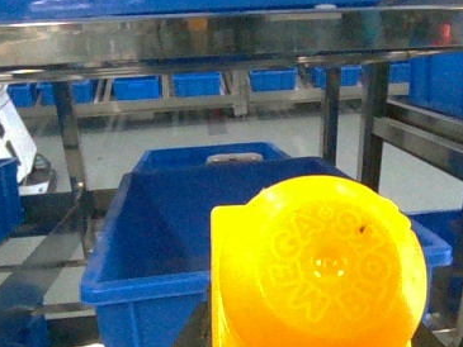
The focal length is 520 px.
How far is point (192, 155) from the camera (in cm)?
126.9
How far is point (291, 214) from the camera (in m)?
0.069
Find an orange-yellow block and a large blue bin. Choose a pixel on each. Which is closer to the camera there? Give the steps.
Orange-yellow block: pixel (320, 269), depth ≈ 6.7 cm
Large blue bin: pixel (133, 288), depth ≈ 45.4 cm
Depths: 6.7 < 45.4
Closer to the camera: orange-yellow block
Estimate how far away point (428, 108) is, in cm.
122.6
